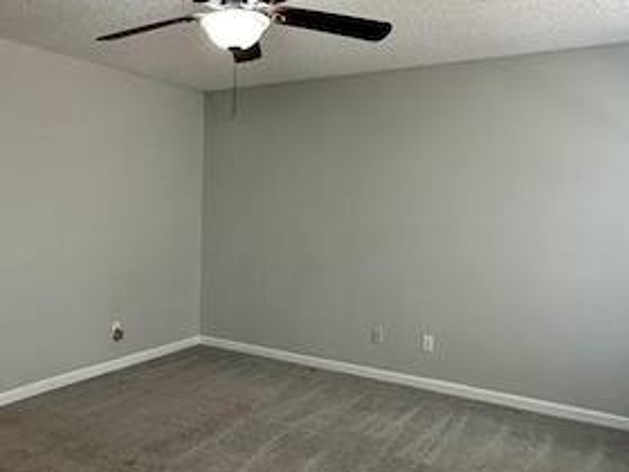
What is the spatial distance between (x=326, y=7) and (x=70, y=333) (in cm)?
286

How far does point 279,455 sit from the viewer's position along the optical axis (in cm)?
330

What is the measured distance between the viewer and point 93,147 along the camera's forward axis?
4.32m

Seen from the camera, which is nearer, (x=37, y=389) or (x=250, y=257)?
(x=37, y=389)

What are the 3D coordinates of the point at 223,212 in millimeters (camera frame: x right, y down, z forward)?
(-897, -204, 5497)

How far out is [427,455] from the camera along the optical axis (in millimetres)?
3493

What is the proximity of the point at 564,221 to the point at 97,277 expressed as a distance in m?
3.34

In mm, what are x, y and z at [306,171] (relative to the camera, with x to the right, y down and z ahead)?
(-121, -520, 5097)

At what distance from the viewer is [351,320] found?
497cm

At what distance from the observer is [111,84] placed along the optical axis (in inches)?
176

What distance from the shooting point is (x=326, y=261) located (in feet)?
16.5

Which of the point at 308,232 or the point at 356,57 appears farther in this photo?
the point at 308,232

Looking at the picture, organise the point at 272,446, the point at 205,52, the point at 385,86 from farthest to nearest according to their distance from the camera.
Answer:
the point at 385,86
the point at 205,52
the point at 272,446

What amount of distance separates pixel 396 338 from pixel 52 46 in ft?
10.8

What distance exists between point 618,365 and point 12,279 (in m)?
4.01

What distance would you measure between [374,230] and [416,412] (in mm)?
1442

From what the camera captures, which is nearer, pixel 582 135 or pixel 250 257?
pixel 582 135

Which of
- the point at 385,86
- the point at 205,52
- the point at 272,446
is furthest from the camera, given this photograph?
the point at 385,86

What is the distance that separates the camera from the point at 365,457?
338cm

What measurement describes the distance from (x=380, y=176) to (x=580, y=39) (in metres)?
1.54

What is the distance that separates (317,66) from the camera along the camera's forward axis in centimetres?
458

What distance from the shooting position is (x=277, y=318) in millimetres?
5285

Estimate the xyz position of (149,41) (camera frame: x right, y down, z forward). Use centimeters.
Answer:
(-109, -124, 376)
